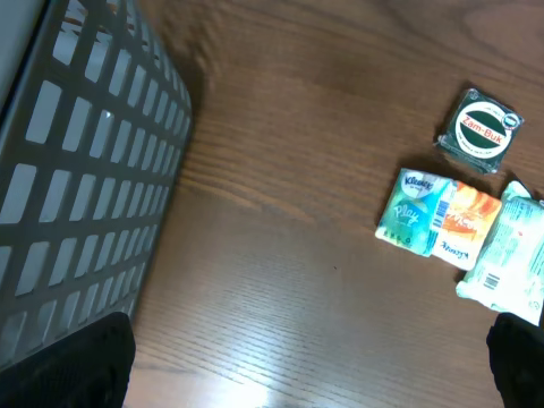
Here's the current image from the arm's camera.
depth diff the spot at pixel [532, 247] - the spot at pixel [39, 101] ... 16 centimeters
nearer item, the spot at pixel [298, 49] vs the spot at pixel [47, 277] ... The spot at pixel [47, 277]
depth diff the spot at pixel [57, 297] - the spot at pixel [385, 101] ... -15 centimeters
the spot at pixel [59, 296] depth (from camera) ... 23 centimeters
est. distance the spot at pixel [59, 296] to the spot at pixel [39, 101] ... 12 centimeters
